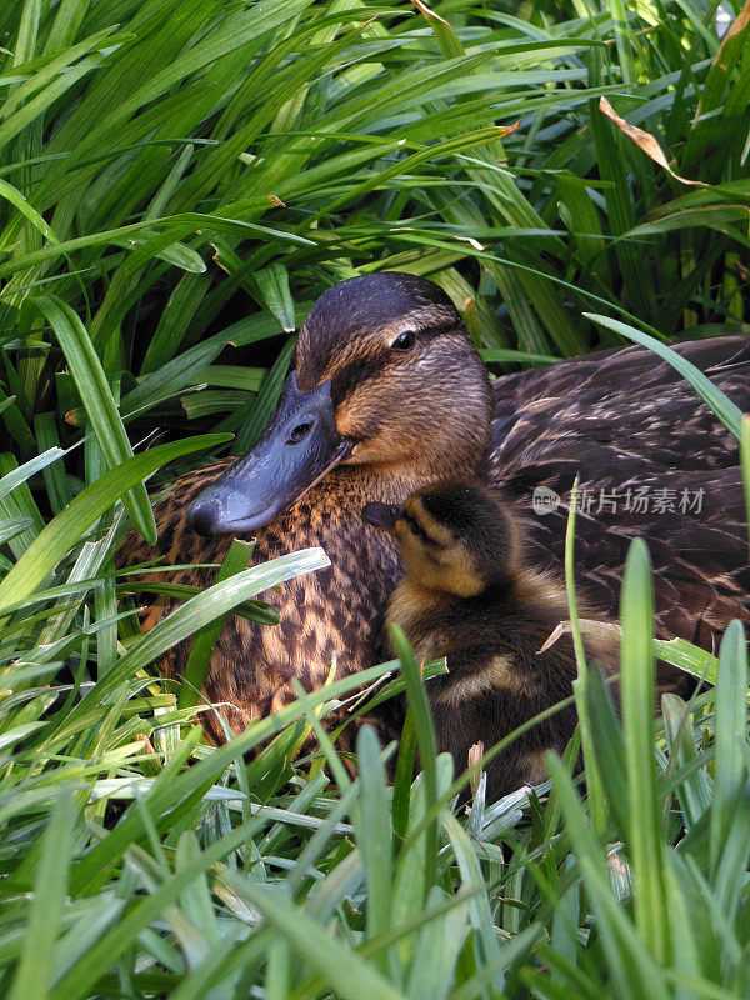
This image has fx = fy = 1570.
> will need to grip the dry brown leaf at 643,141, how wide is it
8 millimetres
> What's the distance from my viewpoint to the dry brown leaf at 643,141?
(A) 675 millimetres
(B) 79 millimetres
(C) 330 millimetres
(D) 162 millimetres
A
